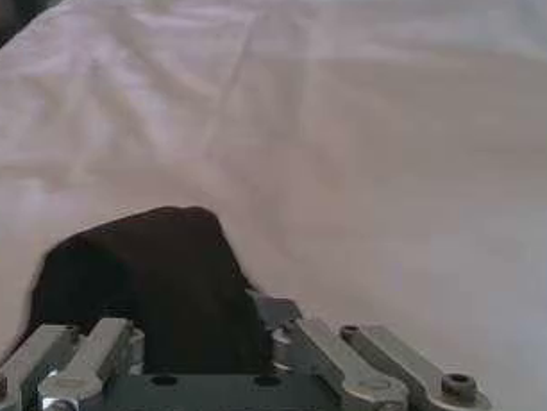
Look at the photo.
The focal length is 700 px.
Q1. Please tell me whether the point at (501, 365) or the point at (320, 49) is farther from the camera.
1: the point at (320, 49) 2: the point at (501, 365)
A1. 1

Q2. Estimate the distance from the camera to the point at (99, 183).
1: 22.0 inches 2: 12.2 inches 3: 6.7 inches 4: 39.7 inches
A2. 1

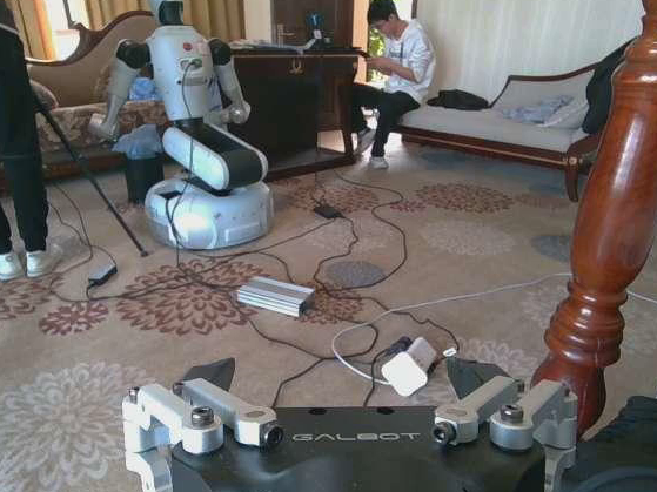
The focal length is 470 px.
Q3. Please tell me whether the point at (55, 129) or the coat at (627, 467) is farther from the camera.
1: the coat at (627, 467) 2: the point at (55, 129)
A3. 2

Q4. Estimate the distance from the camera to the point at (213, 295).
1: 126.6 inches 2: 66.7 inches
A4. 2

